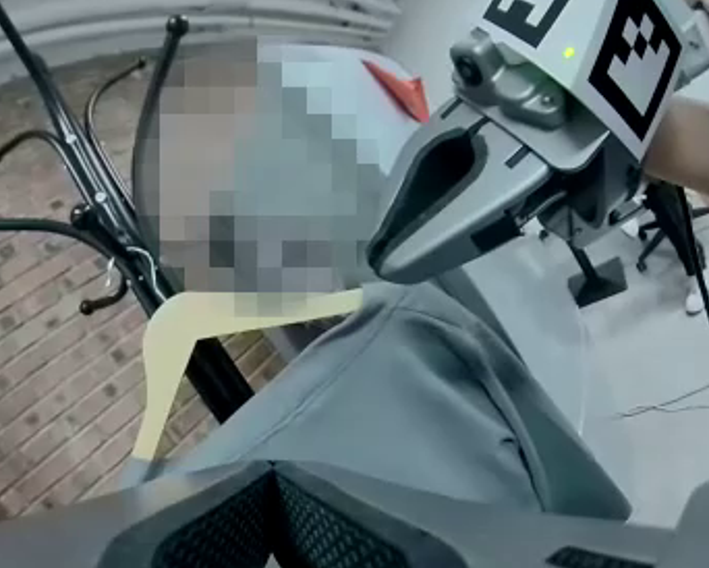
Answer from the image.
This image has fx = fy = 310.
1. Depth-wise, which is further back, pixel (42, 110) or pixel (121, 102)?
pixel (121, 102)
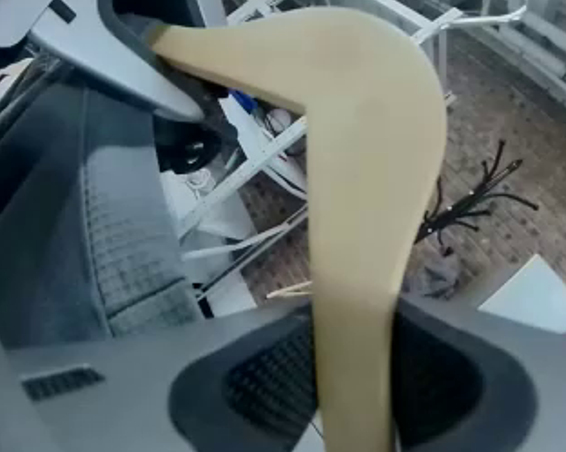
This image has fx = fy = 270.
2. Depth-wise, which is further back, pixel (147, 29) or pixel (537, 48)?
pixel (537, 48)
